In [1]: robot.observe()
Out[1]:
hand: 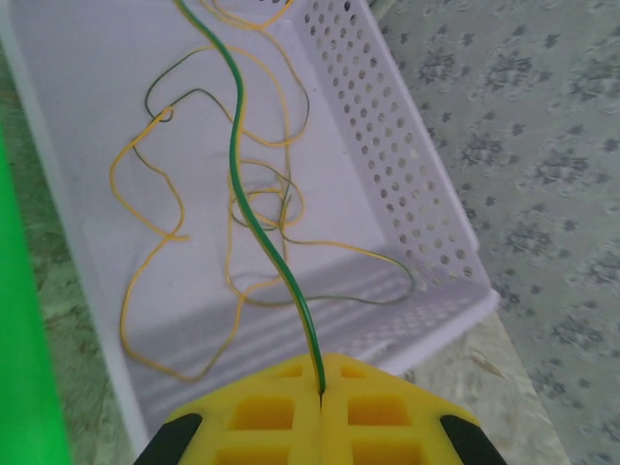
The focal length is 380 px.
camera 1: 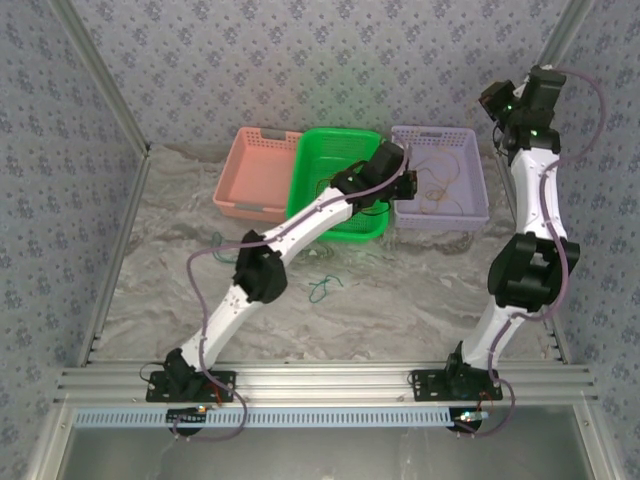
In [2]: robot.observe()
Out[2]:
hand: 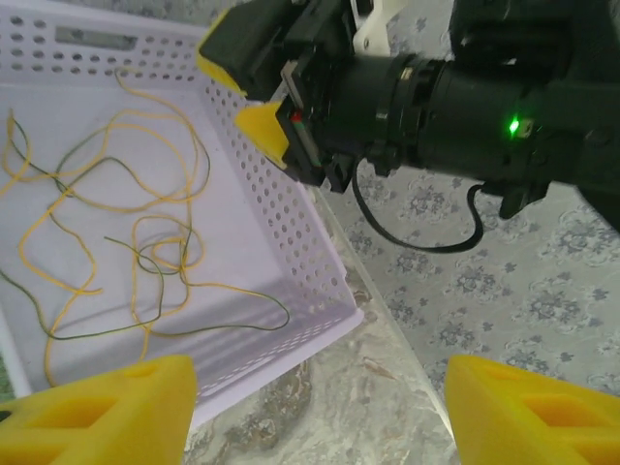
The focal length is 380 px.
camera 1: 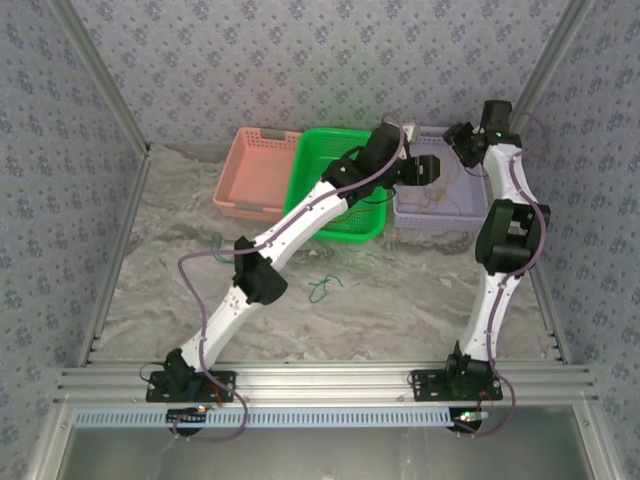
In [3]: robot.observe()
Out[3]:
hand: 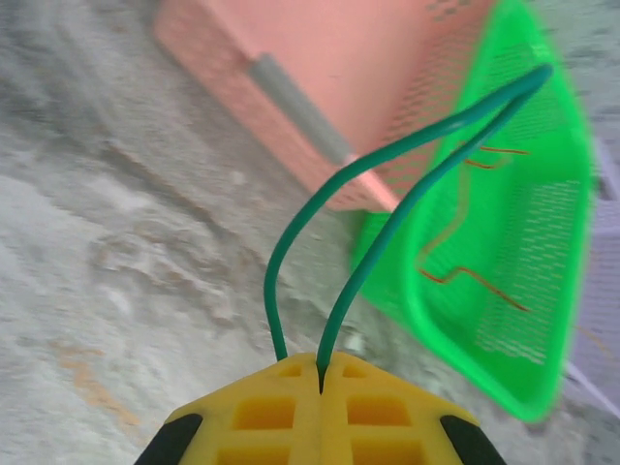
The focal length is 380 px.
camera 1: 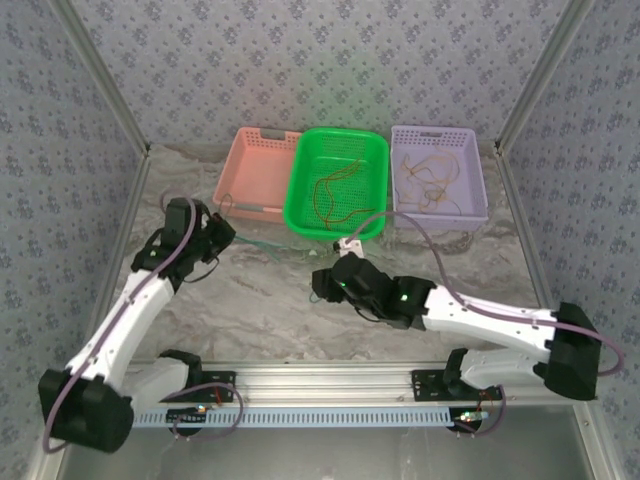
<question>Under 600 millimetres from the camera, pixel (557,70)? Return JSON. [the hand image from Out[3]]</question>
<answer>{"result": true}</answer>
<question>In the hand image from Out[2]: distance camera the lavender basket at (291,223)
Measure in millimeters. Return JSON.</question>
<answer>{"result_mm": 394}</answer>
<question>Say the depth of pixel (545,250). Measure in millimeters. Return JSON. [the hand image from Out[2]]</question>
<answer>{"result_mm": 406}</answer>
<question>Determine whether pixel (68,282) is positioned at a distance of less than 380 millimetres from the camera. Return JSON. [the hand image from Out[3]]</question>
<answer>{"result": true}</answer>
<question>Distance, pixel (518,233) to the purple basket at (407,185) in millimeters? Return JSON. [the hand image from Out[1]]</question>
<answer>{"result_mm": 200}</answer>
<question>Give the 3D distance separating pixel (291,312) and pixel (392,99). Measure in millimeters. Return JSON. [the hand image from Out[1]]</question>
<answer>{"result_mm": 192}</answer>
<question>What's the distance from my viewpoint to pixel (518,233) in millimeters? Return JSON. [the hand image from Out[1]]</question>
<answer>{"result_mm": 437}</answer>
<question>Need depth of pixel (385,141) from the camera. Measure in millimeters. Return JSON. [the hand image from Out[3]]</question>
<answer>{"result_mm": 355}</answer>
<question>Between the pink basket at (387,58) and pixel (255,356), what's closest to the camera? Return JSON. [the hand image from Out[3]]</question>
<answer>{"result": "pixel (255,356)"}</answer>
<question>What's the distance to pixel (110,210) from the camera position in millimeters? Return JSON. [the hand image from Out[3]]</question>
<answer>{"result_mm": 230}</answer>
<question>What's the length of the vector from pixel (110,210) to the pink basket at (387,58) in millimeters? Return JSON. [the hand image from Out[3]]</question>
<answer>{"result_mm": 306}</answer>
